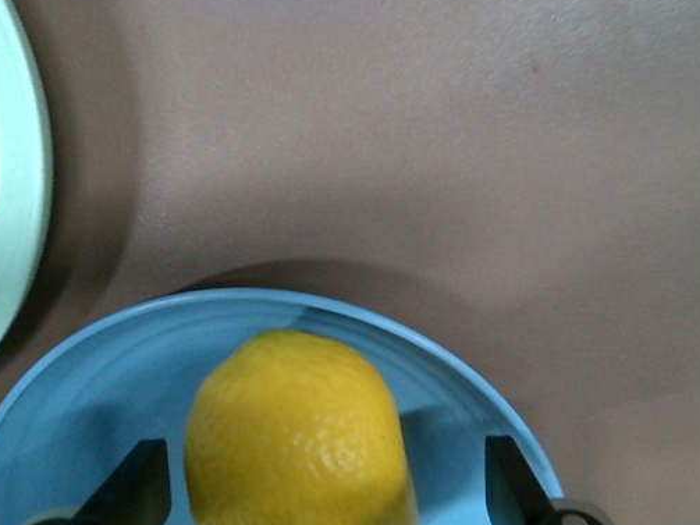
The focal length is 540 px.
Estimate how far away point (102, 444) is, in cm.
18.1
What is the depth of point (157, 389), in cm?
17.6
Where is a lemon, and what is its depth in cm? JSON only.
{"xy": [299, 486], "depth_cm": 12.4}
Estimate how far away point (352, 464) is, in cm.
12.7
